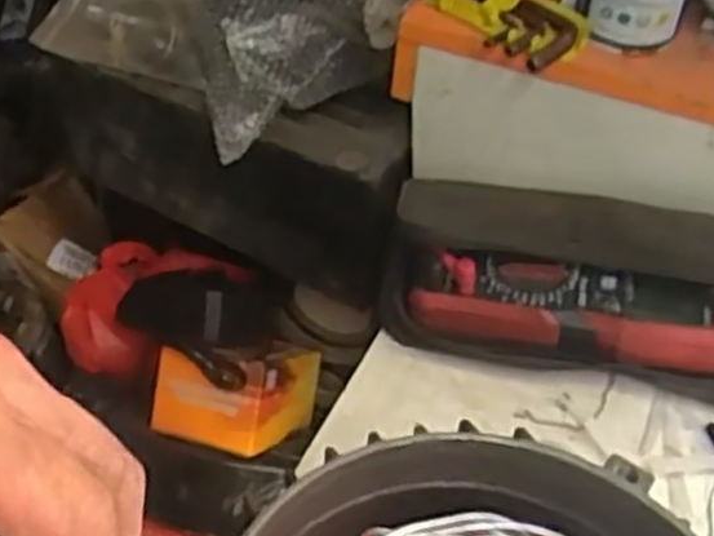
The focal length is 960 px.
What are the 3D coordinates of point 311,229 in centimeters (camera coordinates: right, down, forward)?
(-3.7, -3.2, 79.0)

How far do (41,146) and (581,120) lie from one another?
1126 millimetres

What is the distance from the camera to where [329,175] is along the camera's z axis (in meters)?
0.748

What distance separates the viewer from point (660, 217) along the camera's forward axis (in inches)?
24.26

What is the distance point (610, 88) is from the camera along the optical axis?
627 millimetres

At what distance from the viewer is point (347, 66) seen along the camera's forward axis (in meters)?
0.752

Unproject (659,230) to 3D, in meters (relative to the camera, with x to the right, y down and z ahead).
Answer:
(0.181, -0.023, 0.601)

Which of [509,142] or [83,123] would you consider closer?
[509,142]

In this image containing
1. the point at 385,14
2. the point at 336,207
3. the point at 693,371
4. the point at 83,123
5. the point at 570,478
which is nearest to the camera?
the point at 570,478

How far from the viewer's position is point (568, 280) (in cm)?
58.5

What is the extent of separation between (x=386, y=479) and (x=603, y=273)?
290 mm

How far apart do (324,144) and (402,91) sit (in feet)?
0.307

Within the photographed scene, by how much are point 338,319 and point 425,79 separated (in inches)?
13.68

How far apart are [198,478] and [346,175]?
0.985 ft

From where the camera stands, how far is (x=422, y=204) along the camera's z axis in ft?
2.023

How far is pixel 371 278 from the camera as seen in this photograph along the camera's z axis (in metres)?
0.791

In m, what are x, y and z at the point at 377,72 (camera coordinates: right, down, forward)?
(0.016, -0.155, 0.764)

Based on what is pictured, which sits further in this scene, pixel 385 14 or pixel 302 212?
pixel 302 212

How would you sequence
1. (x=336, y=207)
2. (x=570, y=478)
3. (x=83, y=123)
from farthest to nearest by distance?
(x=83, y=123) → (x=336, y=207) → (x=570, y=478)

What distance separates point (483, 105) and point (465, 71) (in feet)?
0.093

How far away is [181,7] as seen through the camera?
814mm

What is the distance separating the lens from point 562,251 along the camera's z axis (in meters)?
0.587
